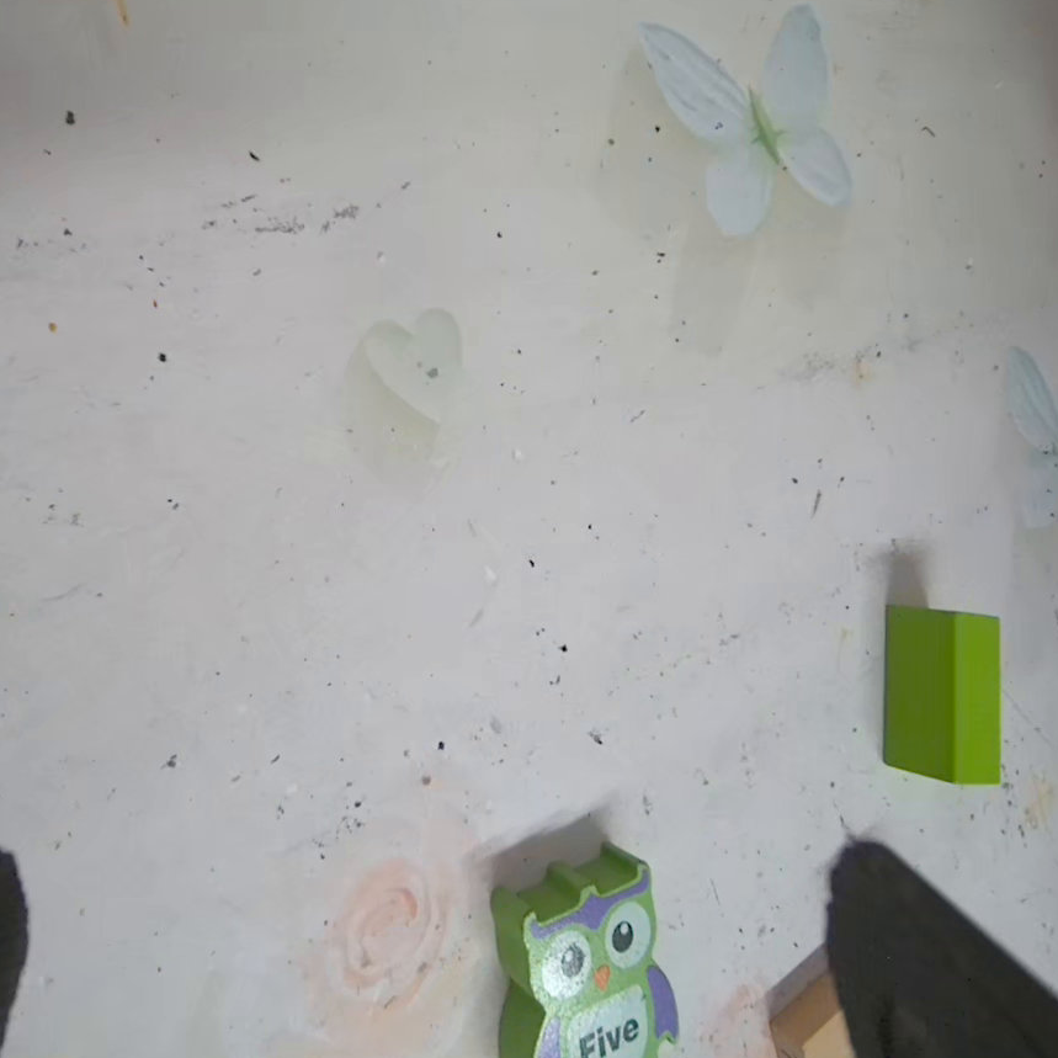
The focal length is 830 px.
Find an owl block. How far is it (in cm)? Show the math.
Position in the image: (589, 1005)
Opposite edges: (500, 1022), (670, 987)
Size in the image = √((670 − 500)² + (1022 − 987)²) = 174 px
Physical size ≈ 5.4 cm
Distance from the camera = focal length × physical size / size in the image = 830 × 5.4 / 174 = 25.8 cm
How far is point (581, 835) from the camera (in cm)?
27.2
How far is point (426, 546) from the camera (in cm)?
25.7
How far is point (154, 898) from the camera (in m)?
0.213
